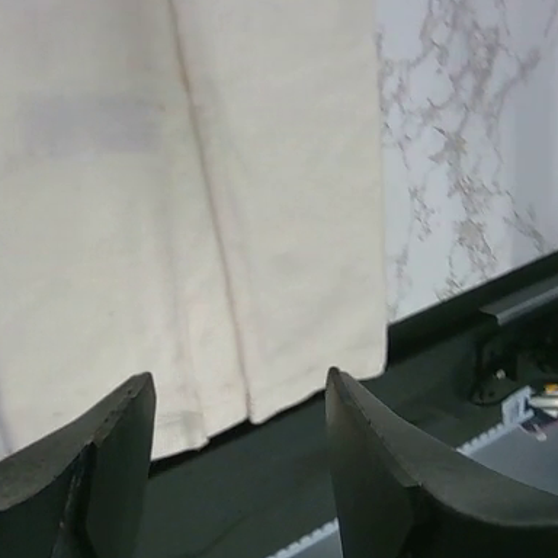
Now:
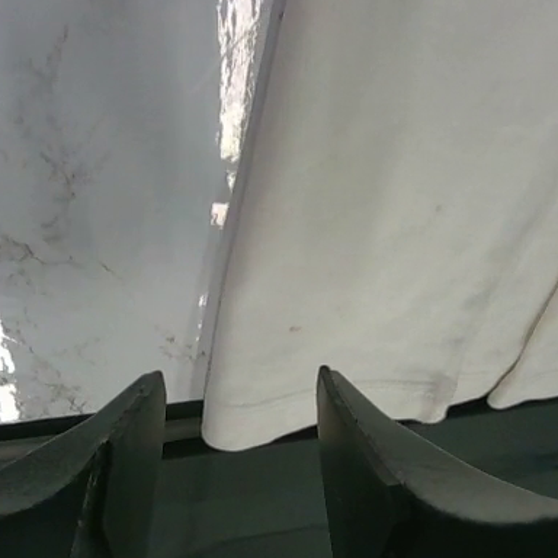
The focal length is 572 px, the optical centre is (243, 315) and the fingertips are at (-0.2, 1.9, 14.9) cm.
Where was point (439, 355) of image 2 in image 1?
[178, 399]
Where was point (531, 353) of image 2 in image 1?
[250, 378]
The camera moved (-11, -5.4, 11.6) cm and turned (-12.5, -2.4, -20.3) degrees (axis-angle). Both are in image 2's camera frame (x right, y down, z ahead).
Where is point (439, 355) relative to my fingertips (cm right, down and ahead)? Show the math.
Match in image 1: (178, 399)
Lens distortion: small
Without the rotation = (178, 399) rotated by (12.5, 2.4, 20.3) degrees = (199, 253)
Disparity in x = 199 - 439 = -240 px
Pixels from centre = 199 - 243 = -44 px
Depth = (focal length × move right - pixels from centre × move ahead) / disparity = (572 × (-11) - (-44) × 11.6) / (-240) = (-6292 - (-510.4)) / (-240) = -5781.6 / (-240) = 24.1 cm
Right of the camera = (x - centre x) × depth / focal length = (439 - 243) × 24.1 / 572 = 8.3 cm
Down from the camera = (y - centre y) × depth / focal length = (355 - 315) × 24.1 / 572 = 1.7 cm
Offset = (right, down, depth) - fingertips = (8.3, 1.7, 24.1) - (-0.2, 1.9, 14.9) = (8.5, -0.2, 9.2) cm
Between the fingers? no
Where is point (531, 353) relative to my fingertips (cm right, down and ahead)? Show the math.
Match in image 1: (250, 378)
Lens distortion: small
Without the rotation = (250, 378) rotated by (12.5, 2.4, 20.3) degrees = (273, 258)
Disparity in x = 273 - 531 = -258 px
Pixels from centre = 273 - 243 = 30 px
Depth = (focal length × move right - pixels from centre × move ahead) / disparity = (572 × (-11) - 30 × 11.6) / (-258) = (-6292 - 348) / (-258) = -6640 / (-258) = 25.7 cm
Right of the camera ≈ 13.1 cm
Down from the camera ≈ 1.8 cm
Offset = (right, down, depth) - fingertips = (13.1, 1.8, 25.7) - (-0.2, 1.9, 14.9) = (13.3, -0.1, 10.8) cm
Between the fingers? no
